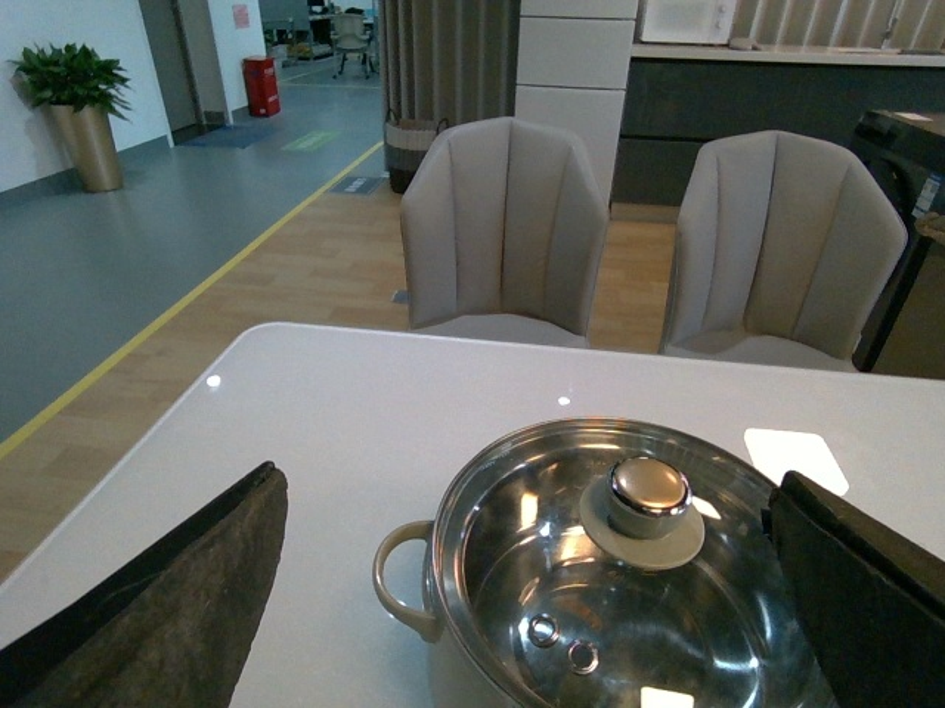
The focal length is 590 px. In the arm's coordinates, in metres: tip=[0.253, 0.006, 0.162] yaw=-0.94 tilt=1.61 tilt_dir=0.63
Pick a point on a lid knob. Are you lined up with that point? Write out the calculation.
Lid knob: pixel (650, 494)
Spot straight below the gripper: below the image
Gap right in the image ≈ 0.091 m
Gap up in the image ≈ 0.163 m
Image right, in the arm's axes = (cos(yaw), sin(yaw)) = (cos(-0.94), sin(-0.94)) = (0.590, -0.808)
Image up, in the arm's axes = (-sin(yaw), cos(yaw)) = (0.808, 0.590)
Move = gap right · image right + gap up · image up = 0.091 · (0.590, -0.808) + 0.163 · (0.808, 0.590) = (0.185, 0.023) m
Goal = tip + move = (0.253, 0.006) + (0.185, 0.023) = (0.438, 0.029) m
Length of the move = √(0.185² + 0.023²) = 0.186 m
Lined up (within 0.02 m)? 0.186 ≥ 0.02, so no
